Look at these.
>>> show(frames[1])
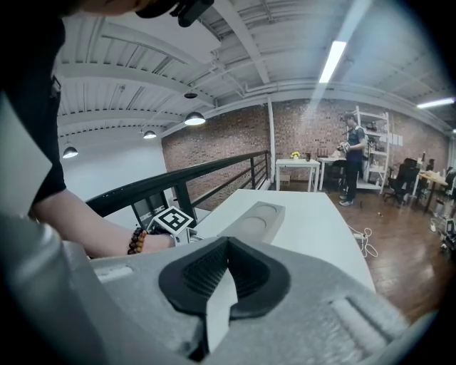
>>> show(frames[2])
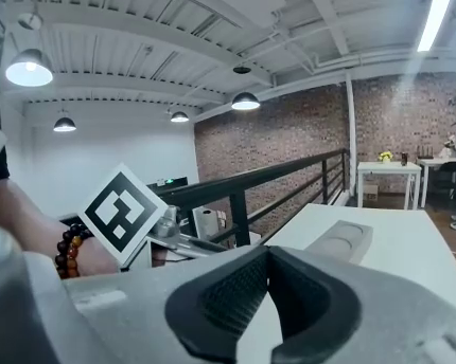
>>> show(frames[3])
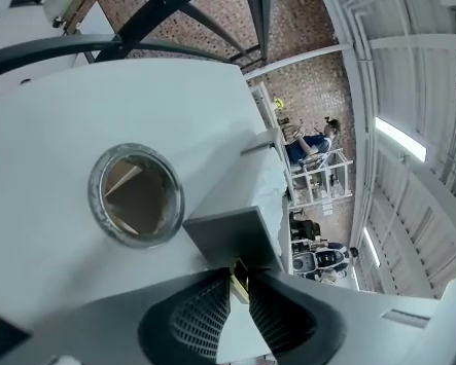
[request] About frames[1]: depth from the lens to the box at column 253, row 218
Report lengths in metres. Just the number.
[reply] 0.34
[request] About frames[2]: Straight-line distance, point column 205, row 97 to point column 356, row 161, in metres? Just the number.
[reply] 4.16
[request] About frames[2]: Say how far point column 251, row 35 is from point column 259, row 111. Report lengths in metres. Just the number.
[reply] 2.04
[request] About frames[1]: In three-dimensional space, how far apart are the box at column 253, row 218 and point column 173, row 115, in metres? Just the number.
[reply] 4.92
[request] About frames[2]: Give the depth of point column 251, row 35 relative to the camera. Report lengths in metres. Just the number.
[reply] 1.93
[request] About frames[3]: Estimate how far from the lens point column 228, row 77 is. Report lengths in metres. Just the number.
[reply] 0.37
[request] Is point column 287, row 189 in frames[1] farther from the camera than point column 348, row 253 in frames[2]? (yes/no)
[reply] Yes.
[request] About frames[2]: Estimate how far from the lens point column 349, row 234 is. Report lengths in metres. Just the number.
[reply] 0.36
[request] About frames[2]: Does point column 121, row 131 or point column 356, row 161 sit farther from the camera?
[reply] point column 121, row 131
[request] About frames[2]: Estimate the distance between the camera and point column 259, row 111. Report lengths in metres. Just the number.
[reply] 3.85
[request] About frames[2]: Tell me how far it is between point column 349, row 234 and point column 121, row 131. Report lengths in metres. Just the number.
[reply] 5.58
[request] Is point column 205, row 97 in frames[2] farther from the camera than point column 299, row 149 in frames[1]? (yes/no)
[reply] Yes.
